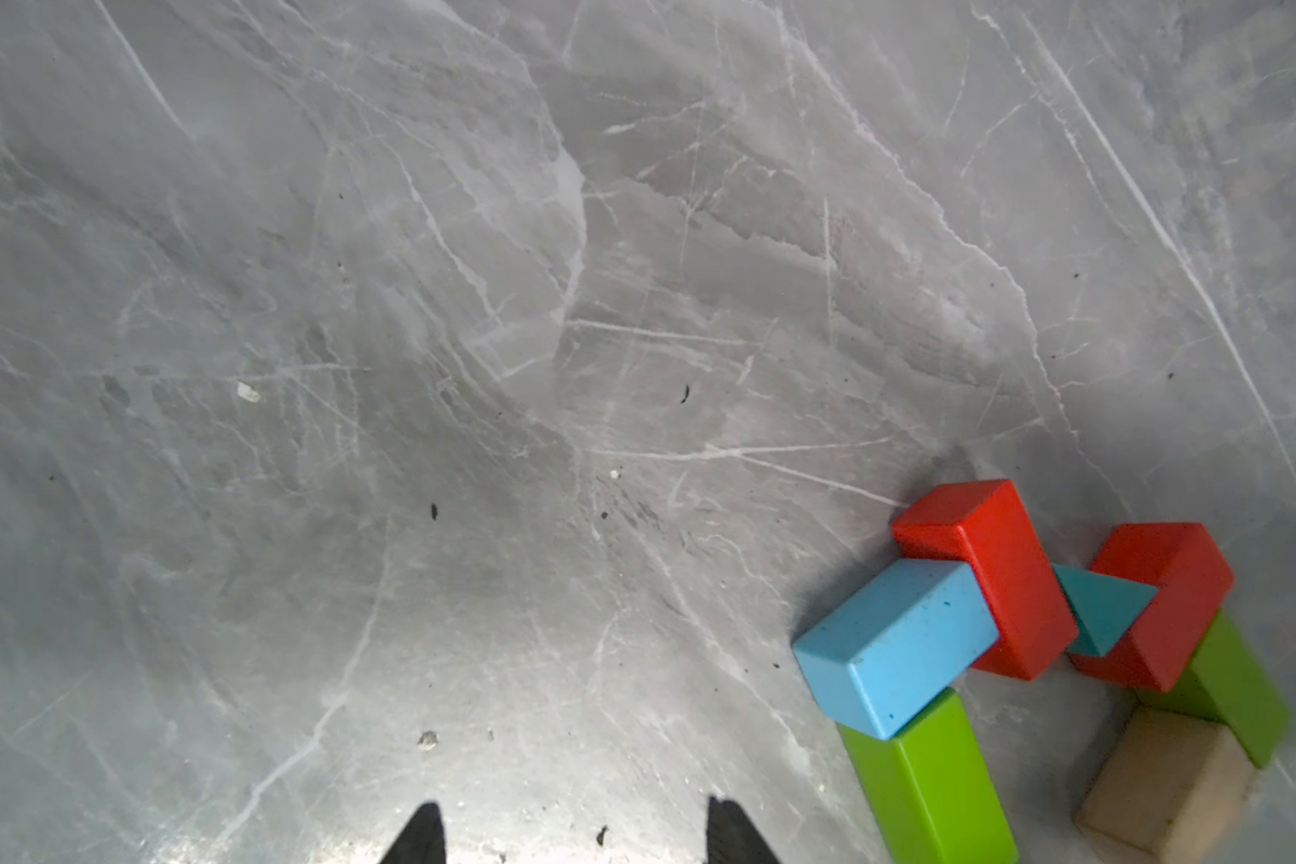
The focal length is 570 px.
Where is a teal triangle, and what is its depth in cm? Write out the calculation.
Location: (1099, 611)
Endpoints: (1086, 656), (1105, 575)
Apparent size = √((1105 − 1086)² + (656 − 575)²) = 83 px
Real size ≈ 2.8 cm
Distance = focal length × real size / apparent size = 570 × 2.8 / 83 = 19.2 cm
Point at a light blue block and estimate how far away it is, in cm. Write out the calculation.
Location: (895, 644)
Endpoints: (820, 707), (978, 583)
Apparent size = √((978 − 820)² + (707 − 583)²) = 201 px
Real size ≈ 6.4 cm
Distance = focal length × real size / apparent size = 570 × 6.4 / 201 = 18.1 cm
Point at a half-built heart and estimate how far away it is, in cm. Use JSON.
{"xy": [1017, 603], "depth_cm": 19.3}
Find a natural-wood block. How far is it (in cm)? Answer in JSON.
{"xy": [1162, 789], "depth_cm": 22.3}
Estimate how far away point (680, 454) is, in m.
0.19
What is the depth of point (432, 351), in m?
0.17
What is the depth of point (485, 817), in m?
0.17
